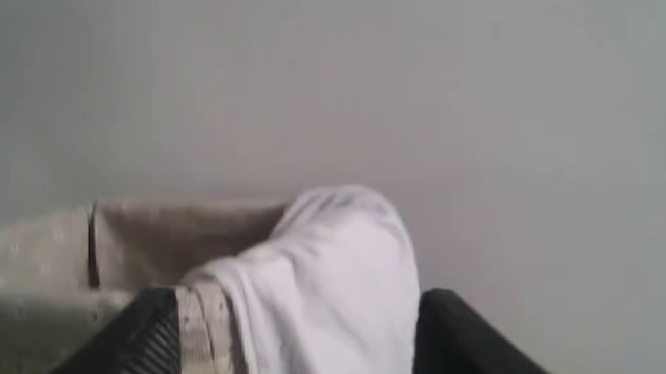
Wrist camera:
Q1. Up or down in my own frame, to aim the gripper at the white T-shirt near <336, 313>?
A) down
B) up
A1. A

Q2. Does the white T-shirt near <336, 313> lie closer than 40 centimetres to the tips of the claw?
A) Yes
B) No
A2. A

